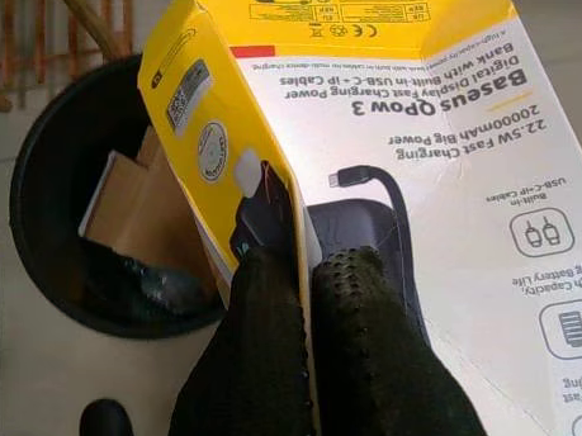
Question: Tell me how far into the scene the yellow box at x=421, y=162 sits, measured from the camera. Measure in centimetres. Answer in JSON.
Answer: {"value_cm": 13.6}

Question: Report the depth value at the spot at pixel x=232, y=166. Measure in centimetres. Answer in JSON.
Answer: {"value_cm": 11.0}

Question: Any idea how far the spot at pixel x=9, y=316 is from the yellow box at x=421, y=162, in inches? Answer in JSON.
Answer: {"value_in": 25.1}

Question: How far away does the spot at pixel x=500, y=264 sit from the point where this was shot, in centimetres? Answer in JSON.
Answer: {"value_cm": 12.2}

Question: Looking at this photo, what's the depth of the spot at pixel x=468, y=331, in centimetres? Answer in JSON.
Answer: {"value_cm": 11.8}

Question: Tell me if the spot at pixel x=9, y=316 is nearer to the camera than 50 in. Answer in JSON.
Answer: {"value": true}

